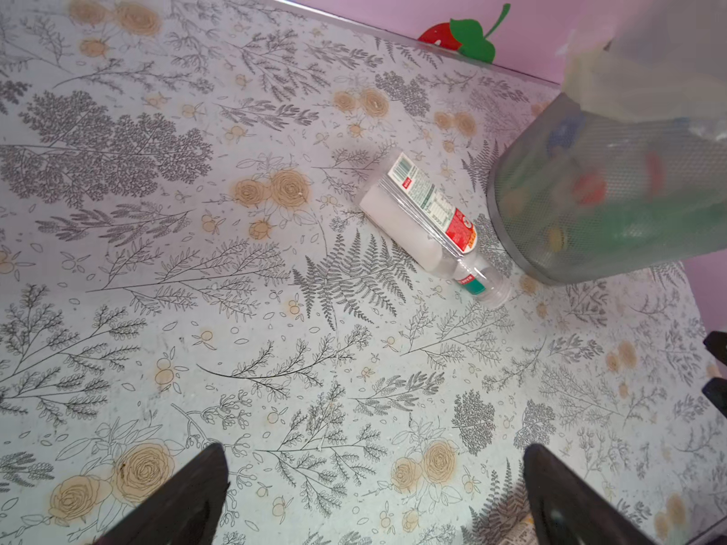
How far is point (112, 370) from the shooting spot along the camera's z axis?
249 mm

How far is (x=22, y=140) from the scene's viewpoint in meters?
0.28

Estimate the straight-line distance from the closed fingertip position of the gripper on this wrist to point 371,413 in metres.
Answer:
0.22

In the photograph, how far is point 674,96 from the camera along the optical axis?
0.686ft

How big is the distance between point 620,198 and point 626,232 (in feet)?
0.12

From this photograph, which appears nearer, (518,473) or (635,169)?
(635,169)

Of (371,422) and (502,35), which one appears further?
(502,35)

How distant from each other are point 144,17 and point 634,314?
0.75 meters

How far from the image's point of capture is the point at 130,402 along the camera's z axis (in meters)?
0.25

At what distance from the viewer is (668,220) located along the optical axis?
0.27 meters

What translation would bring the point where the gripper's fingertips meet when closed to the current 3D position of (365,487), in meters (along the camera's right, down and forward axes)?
(-0.001, 0.136, 0.189)

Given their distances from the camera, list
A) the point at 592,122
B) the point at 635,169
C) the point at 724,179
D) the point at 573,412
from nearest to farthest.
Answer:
the point at 724,179 → the point at 635,169 → the point at 592,122 → the point at 573,412

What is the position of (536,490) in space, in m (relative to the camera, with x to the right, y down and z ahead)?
(0.049, 0.058, 0.081)

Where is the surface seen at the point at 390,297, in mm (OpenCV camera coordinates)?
(32, 28, 342)

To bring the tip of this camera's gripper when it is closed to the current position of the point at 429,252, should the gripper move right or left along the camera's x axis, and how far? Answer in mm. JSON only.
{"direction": "right", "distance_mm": 68}

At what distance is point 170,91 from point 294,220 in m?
0.17

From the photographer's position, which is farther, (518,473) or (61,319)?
(518,473)

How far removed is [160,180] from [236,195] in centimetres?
6.5

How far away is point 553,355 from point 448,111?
14.13 inches

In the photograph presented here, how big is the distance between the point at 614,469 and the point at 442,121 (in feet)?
1.65

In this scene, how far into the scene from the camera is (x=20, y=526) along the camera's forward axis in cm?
20.9

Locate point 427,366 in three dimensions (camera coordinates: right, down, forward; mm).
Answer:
(72, 99, 334)

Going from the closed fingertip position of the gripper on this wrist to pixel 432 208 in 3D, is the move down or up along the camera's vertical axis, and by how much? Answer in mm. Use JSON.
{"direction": "up", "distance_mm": 115}

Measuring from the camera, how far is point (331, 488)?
0.891ft

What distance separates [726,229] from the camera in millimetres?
247

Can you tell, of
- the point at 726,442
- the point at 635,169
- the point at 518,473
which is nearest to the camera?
the point at 635,169

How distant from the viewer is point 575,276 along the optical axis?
1.263ft
